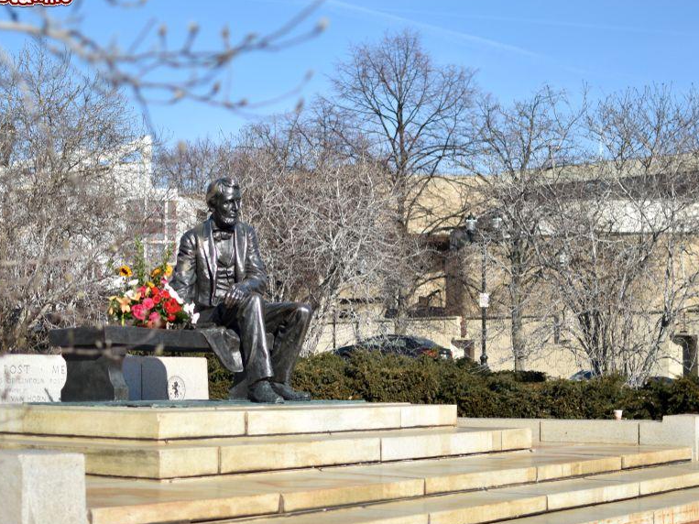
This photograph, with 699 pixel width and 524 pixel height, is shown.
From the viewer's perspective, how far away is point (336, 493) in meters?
8.40

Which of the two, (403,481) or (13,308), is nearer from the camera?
(403,481)

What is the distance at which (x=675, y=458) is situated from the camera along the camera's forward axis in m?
13.4

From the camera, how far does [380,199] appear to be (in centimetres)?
3480

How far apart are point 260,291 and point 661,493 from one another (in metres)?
4.71

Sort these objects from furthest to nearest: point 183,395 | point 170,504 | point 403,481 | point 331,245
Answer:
point 331,245 → point 183,395 → point 403,481 → point 170,504

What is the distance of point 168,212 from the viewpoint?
31.1 m

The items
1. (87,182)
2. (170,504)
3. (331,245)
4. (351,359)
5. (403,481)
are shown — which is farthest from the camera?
(331,245)

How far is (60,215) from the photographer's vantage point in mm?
23192

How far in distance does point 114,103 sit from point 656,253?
511 inches

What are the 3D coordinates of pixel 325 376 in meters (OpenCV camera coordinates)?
(-0.40, 1.93, 18.88)

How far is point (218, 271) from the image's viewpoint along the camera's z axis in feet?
39.3

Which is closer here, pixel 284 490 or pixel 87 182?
pixel 284 490

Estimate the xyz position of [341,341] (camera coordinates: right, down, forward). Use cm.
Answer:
(-30, 291, 4089)

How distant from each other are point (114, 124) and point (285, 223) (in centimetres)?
898

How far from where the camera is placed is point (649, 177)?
76.5 feet

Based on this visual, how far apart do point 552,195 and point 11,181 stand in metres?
11.3

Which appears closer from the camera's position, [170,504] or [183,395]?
[170,504]

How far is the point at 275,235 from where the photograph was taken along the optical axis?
34.2 meters

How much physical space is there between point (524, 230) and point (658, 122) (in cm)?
412

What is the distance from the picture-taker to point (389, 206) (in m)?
37.0

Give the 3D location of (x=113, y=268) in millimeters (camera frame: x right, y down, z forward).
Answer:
(-4833, 140, 22755)

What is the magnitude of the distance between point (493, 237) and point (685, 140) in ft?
18.8
